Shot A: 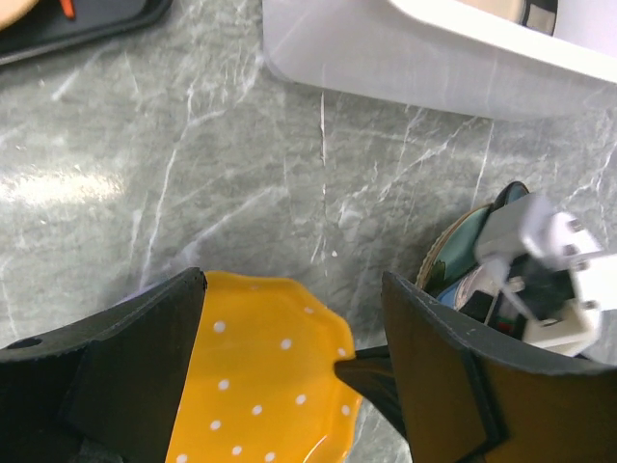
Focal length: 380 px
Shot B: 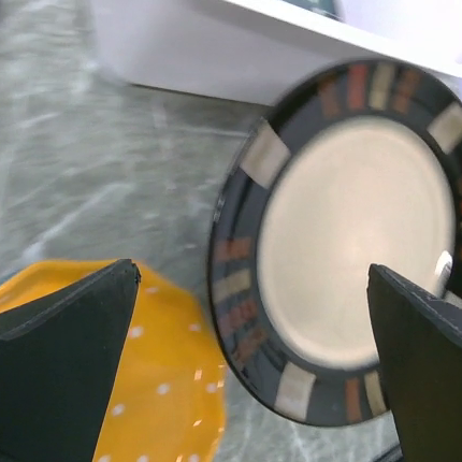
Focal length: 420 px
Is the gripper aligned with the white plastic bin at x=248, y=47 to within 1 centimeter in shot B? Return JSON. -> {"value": false}
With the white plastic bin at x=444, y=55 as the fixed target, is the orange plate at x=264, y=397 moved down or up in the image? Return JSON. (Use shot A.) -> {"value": "up"}
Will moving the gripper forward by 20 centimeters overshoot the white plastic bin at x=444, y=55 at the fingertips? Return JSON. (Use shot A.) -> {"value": true}
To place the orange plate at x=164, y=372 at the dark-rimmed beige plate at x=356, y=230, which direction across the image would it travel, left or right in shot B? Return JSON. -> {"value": "right"}
